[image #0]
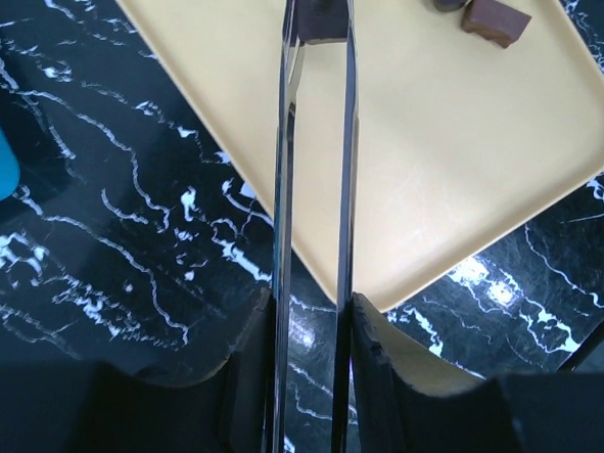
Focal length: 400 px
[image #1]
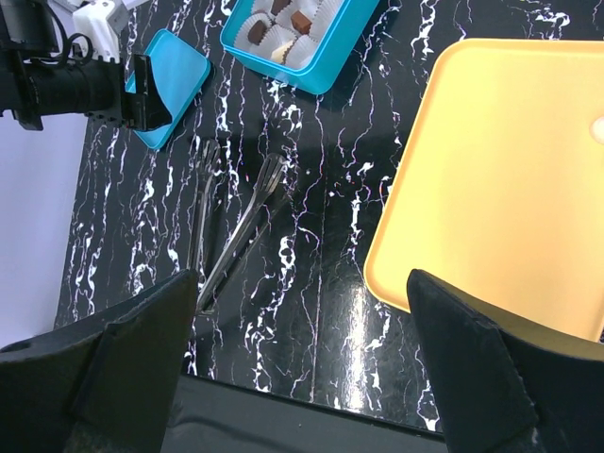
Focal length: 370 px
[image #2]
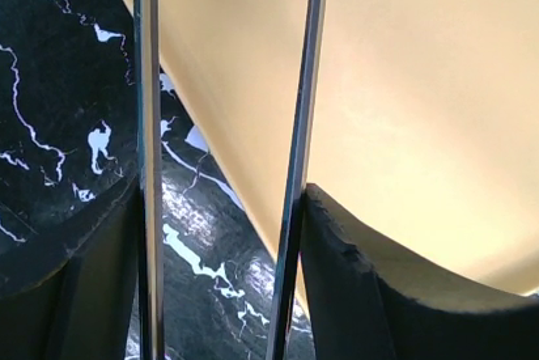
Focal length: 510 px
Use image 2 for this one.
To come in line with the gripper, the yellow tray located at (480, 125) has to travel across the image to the left.
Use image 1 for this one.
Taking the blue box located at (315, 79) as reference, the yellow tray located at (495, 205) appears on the right side in the photo.
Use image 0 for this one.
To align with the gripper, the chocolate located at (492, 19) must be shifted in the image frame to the left.
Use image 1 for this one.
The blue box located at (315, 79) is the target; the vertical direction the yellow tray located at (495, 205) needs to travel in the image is up.
